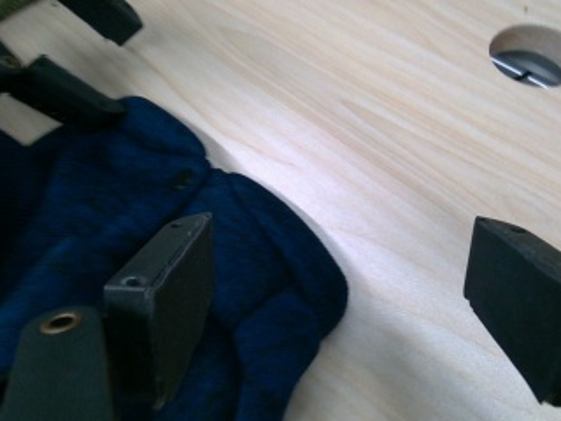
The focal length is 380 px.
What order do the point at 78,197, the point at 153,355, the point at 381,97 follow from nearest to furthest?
the point at 153,355 < the point at 78,197 < the point at 381,97

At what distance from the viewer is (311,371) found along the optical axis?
0.147 m

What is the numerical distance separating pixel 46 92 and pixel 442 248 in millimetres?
184

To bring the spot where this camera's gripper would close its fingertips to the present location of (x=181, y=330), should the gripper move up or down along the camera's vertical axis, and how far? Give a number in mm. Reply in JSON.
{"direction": "down", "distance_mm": 17}

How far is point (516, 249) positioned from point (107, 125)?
0.185m

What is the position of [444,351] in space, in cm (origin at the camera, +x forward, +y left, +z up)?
(14.2, -6.3, -5.4)

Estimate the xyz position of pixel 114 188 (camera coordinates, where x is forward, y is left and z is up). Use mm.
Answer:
(173, 73, 10)

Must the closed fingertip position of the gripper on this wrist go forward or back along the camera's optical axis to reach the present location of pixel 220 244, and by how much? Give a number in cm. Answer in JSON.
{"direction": "forward", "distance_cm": 4.1}

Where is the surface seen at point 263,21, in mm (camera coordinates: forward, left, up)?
(244, 10, 120)

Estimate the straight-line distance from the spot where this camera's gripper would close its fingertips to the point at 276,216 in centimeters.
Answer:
5.6

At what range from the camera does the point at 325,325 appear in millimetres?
149

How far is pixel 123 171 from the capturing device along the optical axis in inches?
7.10

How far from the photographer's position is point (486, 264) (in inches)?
3.52

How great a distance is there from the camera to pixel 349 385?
0.142m

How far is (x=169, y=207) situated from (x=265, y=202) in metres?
0.042

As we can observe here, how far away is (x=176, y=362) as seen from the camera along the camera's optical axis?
0.073 m

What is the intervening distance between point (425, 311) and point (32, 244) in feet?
0.521

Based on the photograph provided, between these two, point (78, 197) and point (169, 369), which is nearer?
point (169, 369)

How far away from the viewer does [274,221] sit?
0.163 meters

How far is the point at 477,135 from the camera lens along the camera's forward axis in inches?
7.25

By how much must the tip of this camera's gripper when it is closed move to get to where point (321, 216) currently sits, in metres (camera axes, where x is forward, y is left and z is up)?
(0.064, -0.004, 0.004)

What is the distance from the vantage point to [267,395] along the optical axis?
0.428 feet

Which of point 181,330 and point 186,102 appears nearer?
point 181,330

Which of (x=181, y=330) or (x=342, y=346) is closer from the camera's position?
(x=181, y=330)

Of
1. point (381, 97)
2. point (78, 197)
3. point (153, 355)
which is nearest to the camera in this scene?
point (153, 355)

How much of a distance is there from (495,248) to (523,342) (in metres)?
0.022

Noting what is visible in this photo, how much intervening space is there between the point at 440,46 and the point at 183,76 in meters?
0.152
